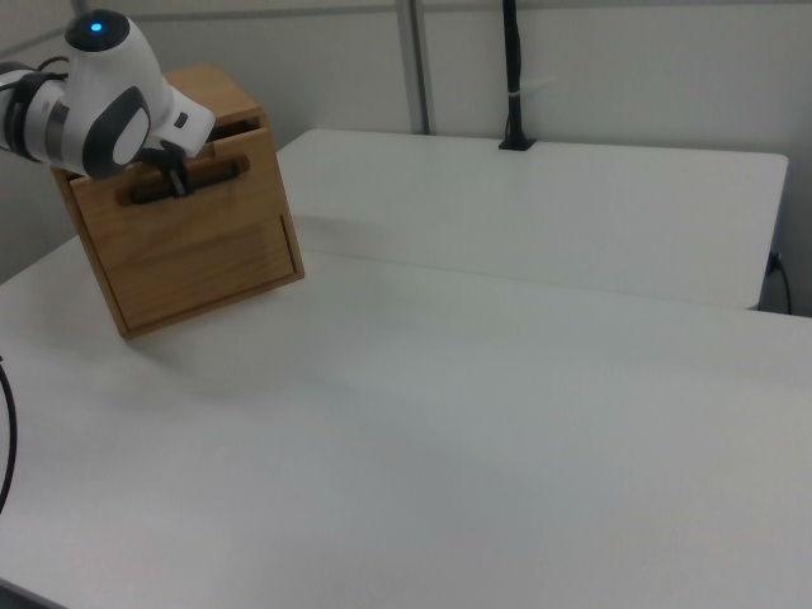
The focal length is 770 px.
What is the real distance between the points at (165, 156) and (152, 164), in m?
0.025
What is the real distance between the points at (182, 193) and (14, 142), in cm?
24.7
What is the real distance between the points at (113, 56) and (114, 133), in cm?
8.2
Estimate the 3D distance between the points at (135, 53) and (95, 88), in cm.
5.9
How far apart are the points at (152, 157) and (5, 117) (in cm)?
20.6
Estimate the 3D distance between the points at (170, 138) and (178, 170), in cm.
10.5
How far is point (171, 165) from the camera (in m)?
1.051
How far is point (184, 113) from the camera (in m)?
0.974
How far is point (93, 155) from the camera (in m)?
0.849
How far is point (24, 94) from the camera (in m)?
0.847
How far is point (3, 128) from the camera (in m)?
0.854
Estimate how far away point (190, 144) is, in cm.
96.8
